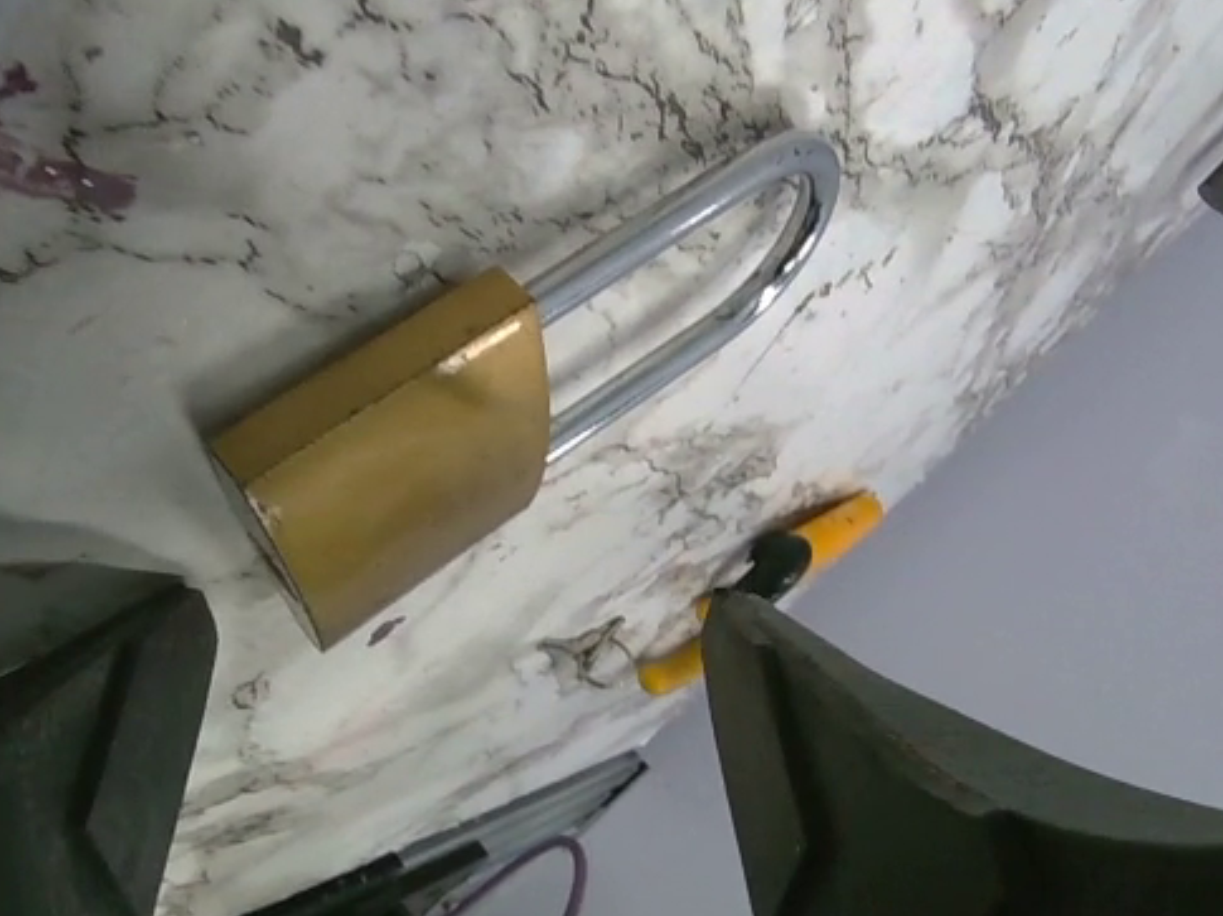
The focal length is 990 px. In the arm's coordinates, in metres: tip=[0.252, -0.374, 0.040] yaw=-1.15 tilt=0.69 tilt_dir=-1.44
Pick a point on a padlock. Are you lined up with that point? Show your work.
Padlock: pixel (364, 478)
Going straight down, the gripper lands at: (410, 563)
Offset right in the picture ≈ -0.003 m
Offset up in the picture ≈ 0.029 m
Picture right, in the arm's axes = (cos(yaw), sin(yaw)) = (cos(-1.15), sin(-1.15)) = (0.408, -0.913)
Picture up, in the arm's axes = (-sin(yaw), cos(yaw)) = (0.913, 0.408)
Move = offset right × picture right + offset up × picture up = -0.003 × (0.408, -0.913) + 0.029 × (0.913, 0.408) = (0.025, 0.015) m
Goal = tip + move = (0.252, -0.374) + (0.025, 0.015) = (0.277, -0.359) m
Length of the move = √(0.025² + 0.015²) = 0.029 m
Lined up (within 0.02 m)? 0.029 ≥ 0.02, so no
